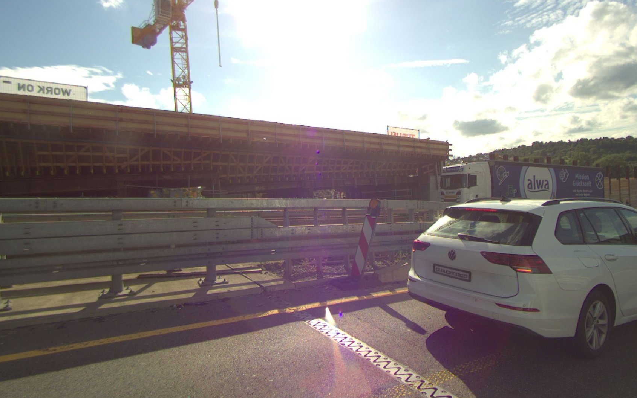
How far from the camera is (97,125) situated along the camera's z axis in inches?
744

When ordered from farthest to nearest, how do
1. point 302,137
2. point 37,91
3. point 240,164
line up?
point 240,164 > point 302,137 > point 37,91

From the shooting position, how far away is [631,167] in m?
55.4

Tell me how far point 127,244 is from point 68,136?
18.0 m

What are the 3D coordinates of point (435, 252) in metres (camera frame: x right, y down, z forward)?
(1.15, 0.51, 3.64)

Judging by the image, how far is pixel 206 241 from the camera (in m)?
5.82

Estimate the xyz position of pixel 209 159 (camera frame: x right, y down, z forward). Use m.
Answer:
(-7.08, -2.45, 24.05)

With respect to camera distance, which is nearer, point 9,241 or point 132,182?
point 9,241

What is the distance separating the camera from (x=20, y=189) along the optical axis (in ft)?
63.8

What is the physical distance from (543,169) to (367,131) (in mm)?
13960

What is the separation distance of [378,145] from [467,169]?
22.0 ft

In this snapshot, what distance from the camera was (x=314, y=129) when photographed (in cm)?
2564

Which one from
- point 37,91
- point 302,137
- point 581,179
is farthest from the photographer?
point 581,179

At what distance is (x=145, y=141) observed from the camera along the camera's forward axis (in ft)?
70.0

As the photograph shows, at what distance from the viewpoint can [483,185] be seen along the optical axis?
2548 centimetres

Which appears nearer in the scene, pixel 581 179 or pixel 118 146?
pixel 118 146

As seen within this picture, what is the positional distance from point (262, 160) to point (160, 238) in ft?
68.6

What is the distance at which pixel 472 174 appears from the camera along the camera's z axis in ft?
82.4

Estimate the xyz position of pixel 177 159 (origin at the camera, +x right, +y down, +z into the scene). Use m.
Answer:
(-8.72, -2.38, 23.09)

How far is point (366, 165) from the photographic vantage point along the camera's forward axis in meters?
31.0

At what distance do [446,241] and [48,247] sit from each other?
187 inches

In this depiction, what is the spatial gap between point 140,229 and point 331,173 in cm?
2441

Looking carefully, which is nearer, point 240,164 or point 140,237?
point 140,237
